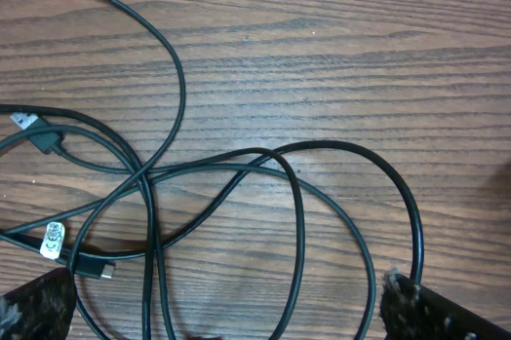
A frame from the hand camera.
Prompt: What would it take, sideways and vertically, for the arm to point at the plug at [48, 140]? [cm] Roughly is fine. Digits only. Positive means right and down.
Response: (-11, -1)

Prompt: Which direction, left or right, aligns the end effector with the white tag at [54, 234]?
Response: left

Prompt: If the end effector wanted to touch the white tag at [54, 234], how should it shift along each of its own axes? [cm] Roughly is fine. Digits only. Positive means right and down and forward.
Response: (-10, 4, 8)

